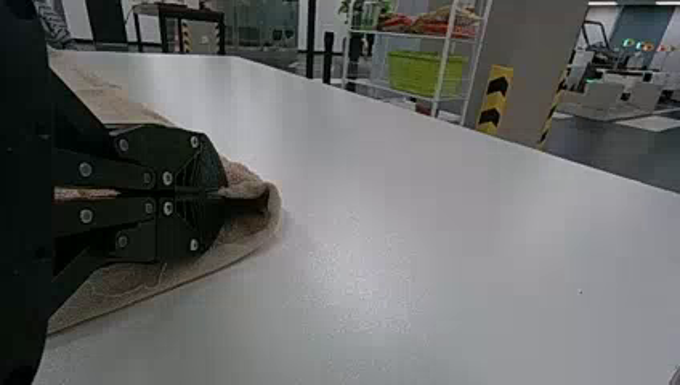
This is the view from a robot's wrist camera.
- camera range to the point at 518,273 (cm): 18.6
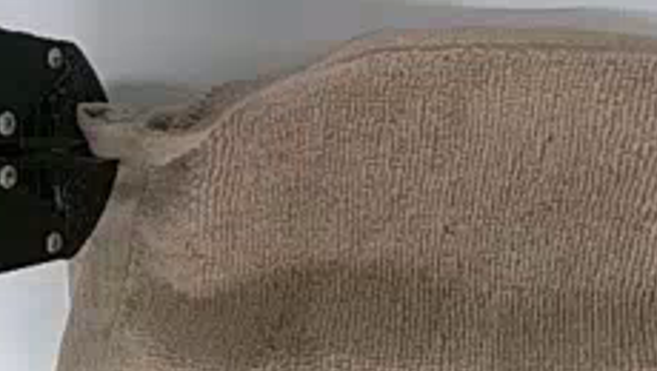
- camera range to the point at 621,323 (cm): 19.7
